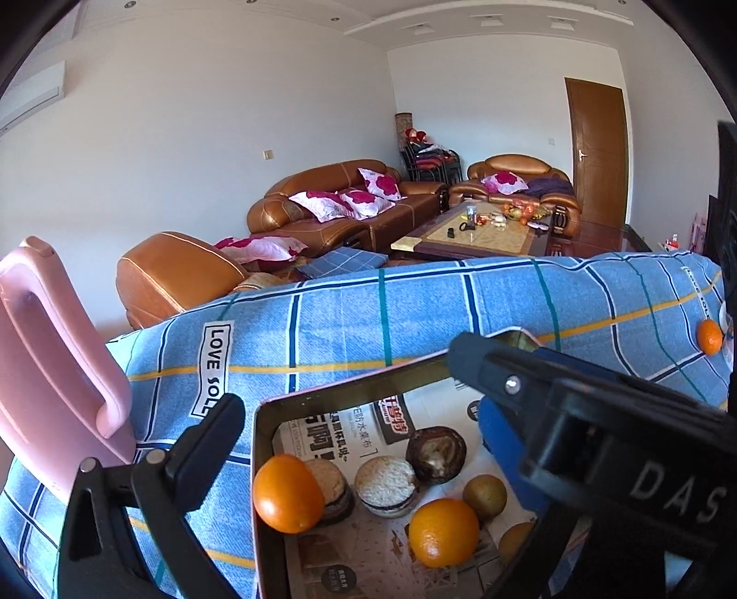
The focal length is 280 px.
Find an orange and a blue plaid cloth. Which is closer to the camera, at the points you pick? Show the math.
Orange: pixel (288, 496), depth ≈ 10.1 cm
Blue plaid cloth: pixel (344, 261), depth ≈ 134.5 cm
Comparison: 10.1 < 134.5
Answer: orange
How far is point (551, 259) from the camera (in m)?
0.250
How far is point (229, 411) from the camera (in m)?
0.093
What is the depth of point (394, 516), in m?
0.128
